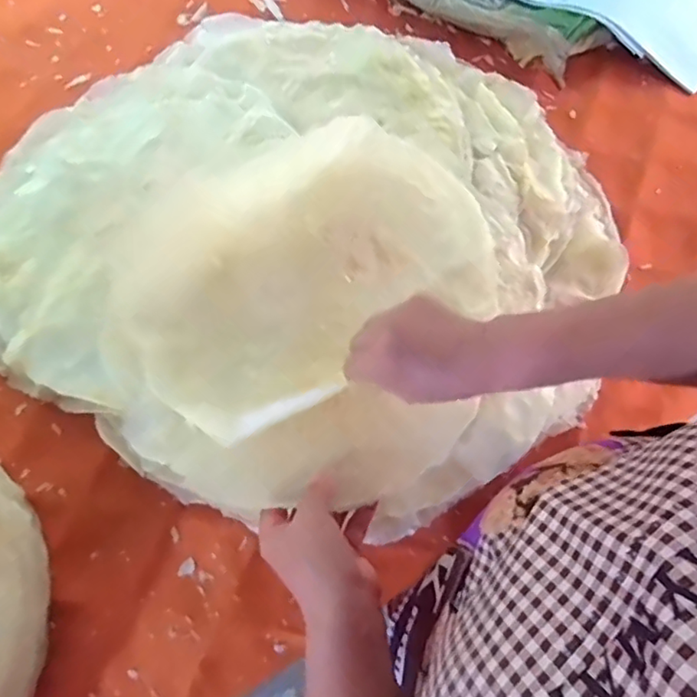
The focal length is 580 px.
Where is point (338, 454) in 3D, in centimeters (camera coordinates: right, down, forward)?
(-0.8, 9.2, 49.9)

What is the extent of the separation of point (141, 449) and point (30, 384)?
5.66 inches

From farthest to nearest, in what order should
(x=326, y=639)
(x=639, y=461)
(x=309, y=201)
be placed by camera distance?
(x=309, y=201)
(x=326, y=639)
(x=639, y=461)

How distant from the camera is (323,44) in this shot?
2.378ft

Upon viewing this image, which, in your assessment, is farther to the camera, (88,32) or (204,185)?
(88,32)

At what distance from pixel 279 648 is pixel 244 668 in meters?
0.033

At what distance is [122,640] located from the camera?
0.499 m

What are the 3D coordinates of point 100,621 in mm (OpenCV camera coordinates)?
(-217, 239, 504)

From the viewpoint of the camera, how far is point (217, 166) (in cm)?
60.9

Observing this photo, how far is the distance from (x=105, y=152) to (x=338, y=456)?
17.35 inches

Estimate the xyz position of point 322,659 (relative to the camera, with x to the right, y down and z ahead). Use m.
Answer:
(-0.017, 0.201, 0.372)

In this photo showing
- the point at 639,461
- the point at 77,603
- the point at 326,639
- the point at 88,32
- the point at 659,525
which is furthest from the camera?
the point at 88,32

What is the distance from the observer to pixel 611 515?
0.854 ft

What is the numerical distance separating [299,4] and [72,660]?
2.746ft

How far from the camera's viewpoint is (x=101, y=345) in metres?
0.558

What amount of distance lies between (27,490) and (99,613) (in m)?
0.135

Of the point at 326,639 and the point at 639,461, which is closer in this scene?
the point at 639,461

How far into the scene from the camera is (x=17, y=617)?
44.6 cm

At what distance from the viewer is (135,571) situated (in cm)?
52.1

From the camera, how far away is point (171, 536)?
0.535m

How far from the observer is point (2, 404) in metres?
0.581

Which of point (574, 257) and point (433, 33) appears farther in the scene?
point (433, 33)

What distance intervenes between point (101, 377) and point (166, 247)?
5.69 inches
